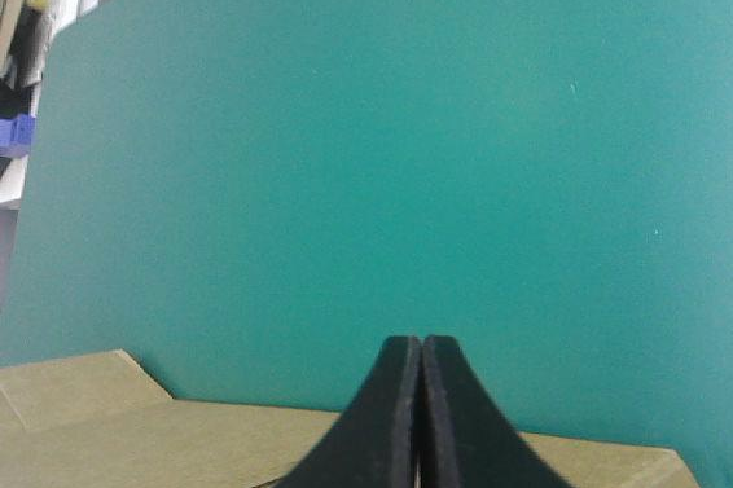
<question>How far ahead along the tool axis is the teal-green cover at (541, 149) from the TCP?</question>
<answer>17.9 centimetres more.</answer>
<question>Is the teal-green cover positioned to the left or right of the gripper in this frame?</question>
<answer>Right, that's it.</answer>
